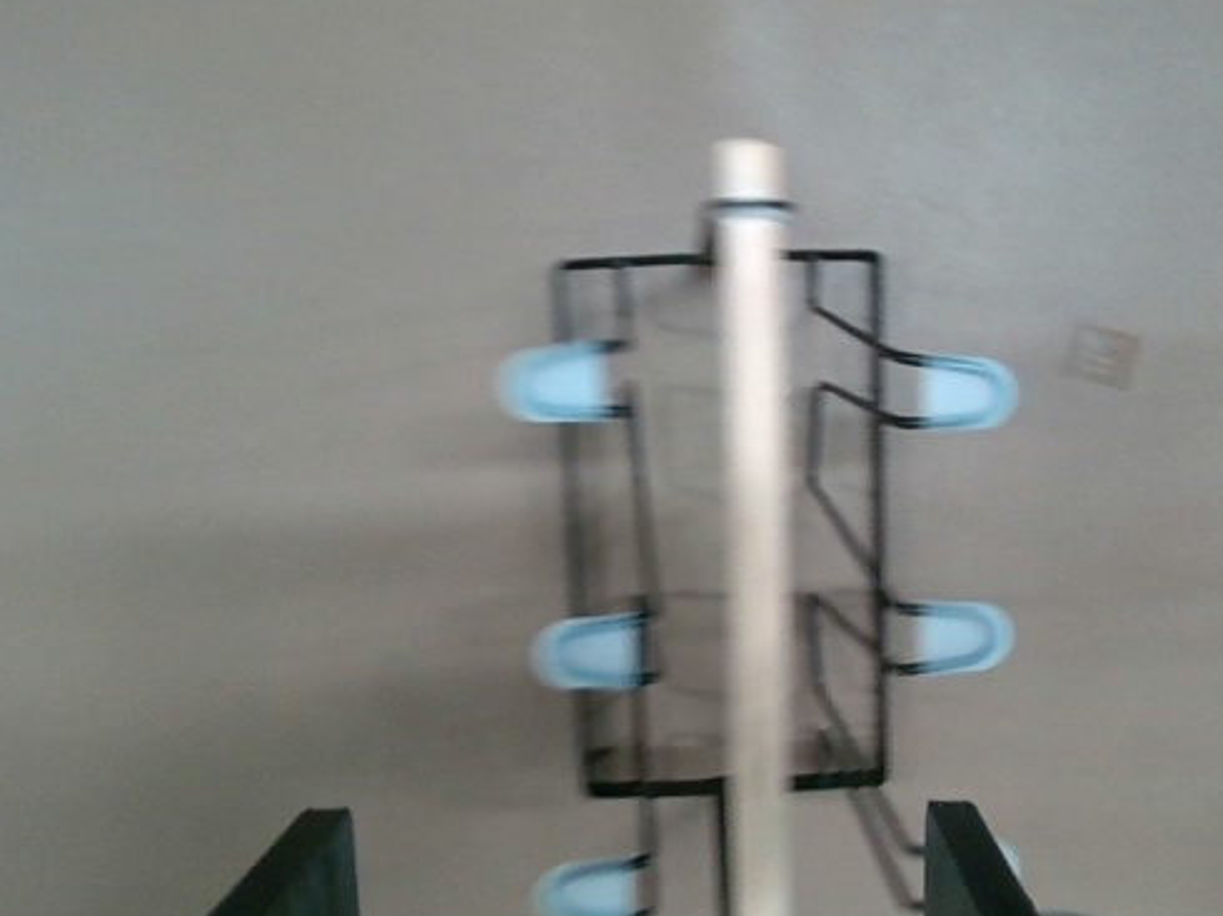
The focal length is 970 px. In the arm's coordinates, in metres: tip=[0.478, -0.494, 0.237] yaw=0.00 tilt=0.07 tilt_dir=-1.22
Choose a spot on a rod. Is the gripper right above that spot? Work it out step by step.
Rod: at (750, 600)
Where the gripper would land: (668, 517)
Gap right in the picture ≈ 0.022 m
Gap up in the picture ≈ 0.016 m (as if seen from straight overhead; perspective puts the point's pixel below the landing spot)
Picture right, in the arm's axes = (cos(yaw), sin(yaw)) = (cos(0.00), sin(0.00)) = (1.000, 0.000)
Picture up, in the arm's axes = (-sin(yaw), cos(yaw)) = (0.000, 1.000)
Move = gap right × picture right + gap up × picture up = 0.022 × (1.000, 0.000) + 0.016 × (0.000, 1.000) = (0.022, 0.016) m
New position = tip + move = (0.478, -0.494) + (0.022, 0.016) = (0.500, -0.478) m
Length of the move = √(0.022² + 0.016²) = 0.027 m
Lined up (within 0.02 m)? 0.027 ≥ 0.02, so no
